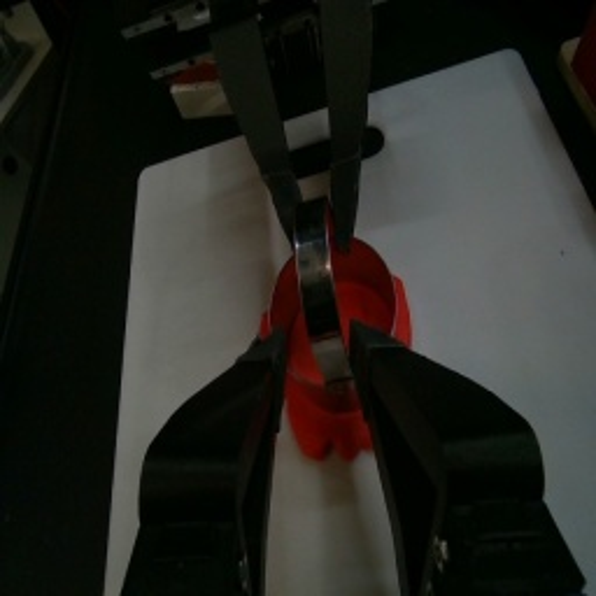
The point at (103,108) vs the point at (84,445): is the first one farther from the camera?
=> yes
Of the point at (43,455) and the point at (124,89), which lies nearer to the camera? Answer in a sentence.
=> Checking the point at (43,455) against the point at (124,89), the one with less depth is the point at (43,455).
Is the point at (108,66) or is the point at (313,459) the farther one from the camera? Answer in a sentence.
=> Of the point at (108,66) and the point at (313,459), the more distant from the viewpoint is the point at (108,66).
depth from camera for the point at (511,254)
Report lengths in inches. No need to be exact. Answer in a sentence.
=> From where the picture was taken, the point at (511,254) is about 8 inches away.
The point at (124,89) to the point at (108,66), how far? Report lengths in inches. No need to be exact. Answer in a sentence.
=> The segment joining the point at (124,89) and the point at (108,66) has a length of 2 inches.
